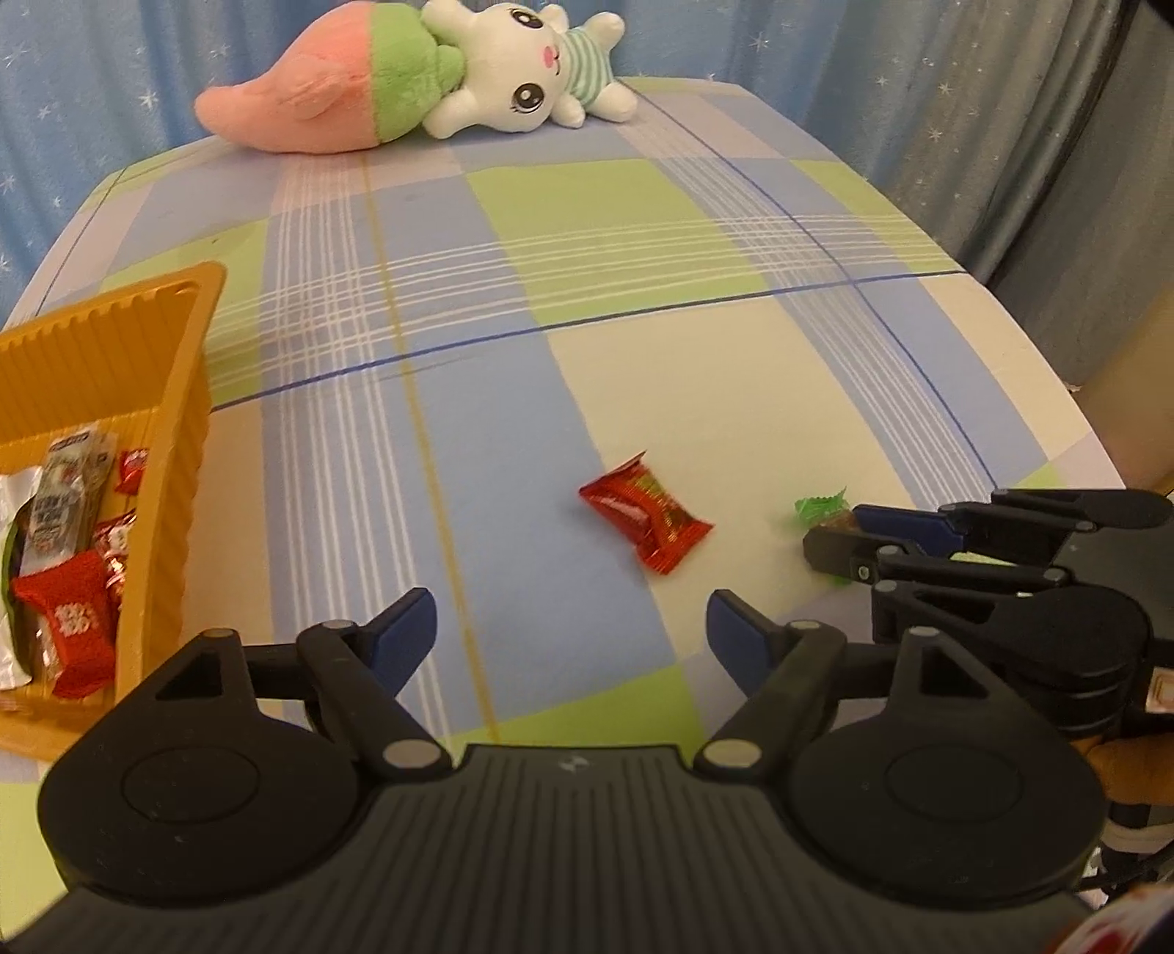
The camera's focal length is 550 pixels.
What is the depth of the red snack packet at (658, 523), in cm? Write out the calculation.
Actual span ≈ 4.5 cm
Edge pixels: (608, 472), (687, 553)
Span in the image = √((687 - 608)² + (553 - 472)²) = 113 px
Distance = focal length · actual span / span in the image = 550 · 4.5 / 113 = 21.9 cm
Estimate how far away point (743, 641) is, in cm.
11.2
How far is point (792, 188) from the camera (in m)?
0.397
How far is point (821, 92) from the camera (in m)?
0.691
